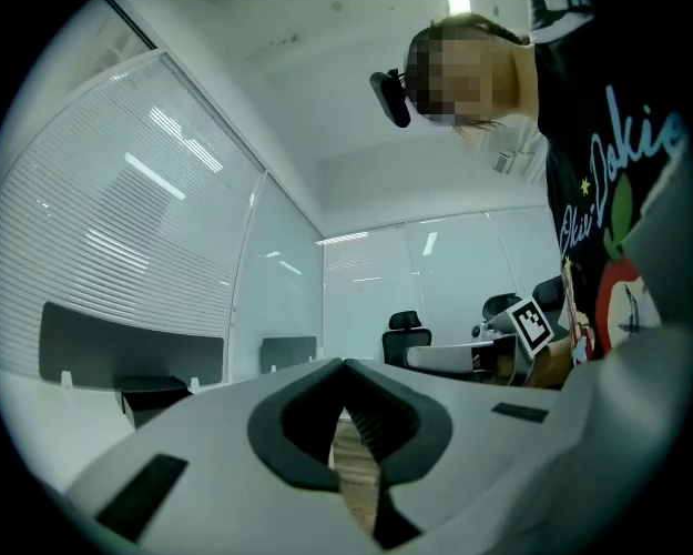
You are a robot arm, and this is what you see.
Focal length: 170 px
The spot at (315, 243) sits 207 cm from the camera.
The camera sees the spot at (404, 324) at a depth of 167 cm.
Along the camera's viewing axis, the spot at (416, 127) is 198 cm out.
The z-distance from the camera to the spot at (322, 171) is 254 cm.
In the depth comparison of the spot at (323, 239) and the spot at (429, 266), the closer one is the spot at (429, 266).
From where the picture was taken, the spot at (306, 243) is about 185 cm away.
